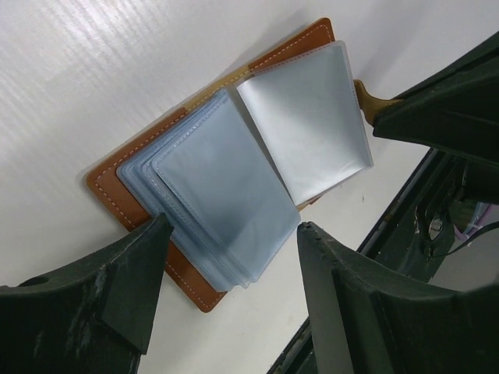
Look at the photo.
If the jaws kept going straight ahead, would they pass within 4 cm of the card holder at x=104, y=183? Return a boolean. false
